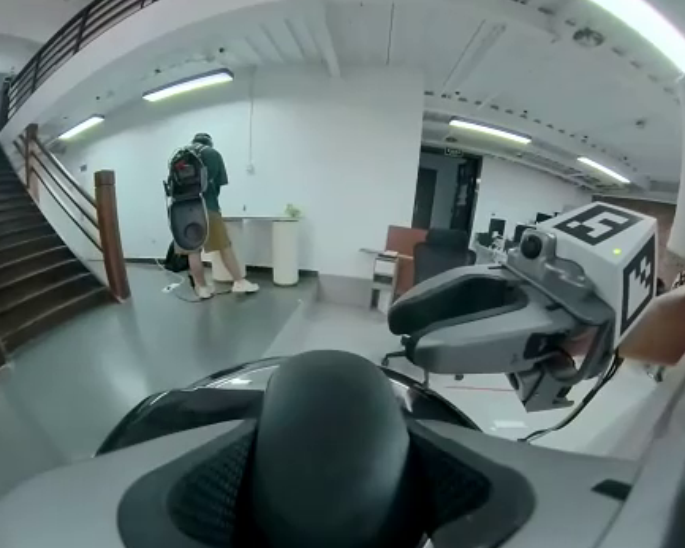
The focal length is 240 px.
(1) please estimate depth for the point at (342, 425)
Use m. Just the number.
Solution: 0.088
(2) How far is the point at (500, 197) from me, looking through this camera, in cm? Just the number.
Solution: 448.4
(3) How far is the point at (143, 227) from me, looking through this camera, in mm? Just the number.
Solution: 2974
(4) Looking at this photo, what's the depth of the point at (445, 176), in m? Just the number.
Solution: 5.336
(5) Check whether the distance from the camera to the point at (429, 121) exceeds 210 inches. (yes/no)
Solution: no
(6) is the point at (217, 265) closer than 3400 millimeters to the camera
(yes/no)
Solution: yes
